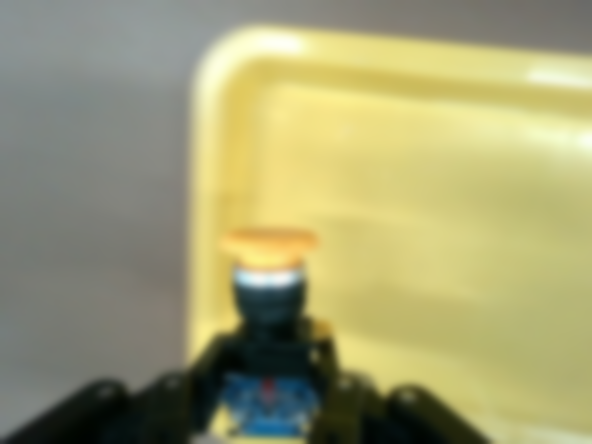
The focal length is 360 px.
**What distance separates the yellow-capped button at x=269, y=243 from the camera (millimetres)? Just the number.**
134

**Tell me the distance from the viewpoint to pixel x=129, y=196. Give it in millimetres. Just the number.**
235

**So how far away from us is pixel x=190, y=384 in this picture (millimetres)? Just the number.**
114

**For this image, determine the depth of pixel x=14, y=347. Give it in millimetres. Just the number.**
291

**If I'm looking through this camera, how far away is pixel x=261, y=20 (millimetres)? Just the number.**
191

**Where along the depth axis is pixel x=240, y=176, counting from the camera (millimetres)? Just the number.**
217

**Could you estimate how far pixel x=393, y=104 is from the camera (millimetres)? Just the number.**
193

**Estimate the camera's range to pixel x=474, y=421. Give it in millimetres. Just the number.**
247

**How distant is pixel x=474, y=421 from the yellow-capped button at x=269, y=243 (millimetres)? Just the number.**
218

